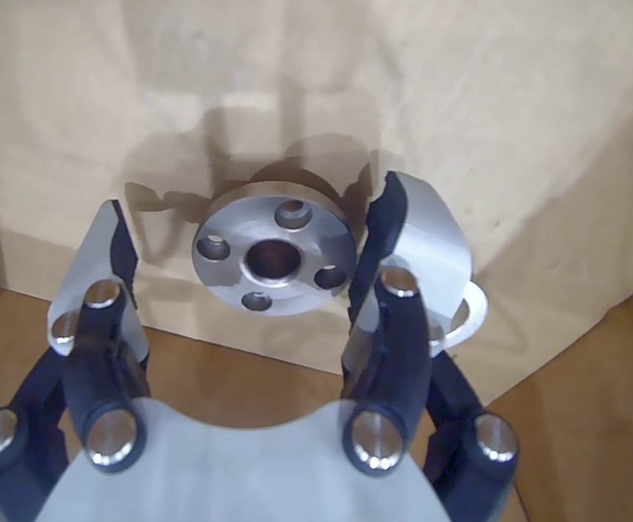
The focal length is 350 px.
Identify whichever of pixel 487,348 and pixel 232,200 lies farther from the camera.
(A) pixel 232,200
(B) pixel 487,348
(B)
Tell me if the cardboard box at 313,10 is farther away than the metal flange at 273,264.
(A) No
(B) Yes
(A)
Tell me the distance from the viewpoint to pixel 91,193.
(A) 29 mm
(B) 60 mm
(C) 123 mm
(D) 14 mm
(C)
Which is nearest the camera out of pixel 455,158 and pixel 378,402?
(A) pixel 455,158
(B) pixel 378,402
(B)
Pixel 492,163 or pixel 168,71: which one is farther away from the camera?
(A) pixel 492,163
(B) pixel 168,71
(A)
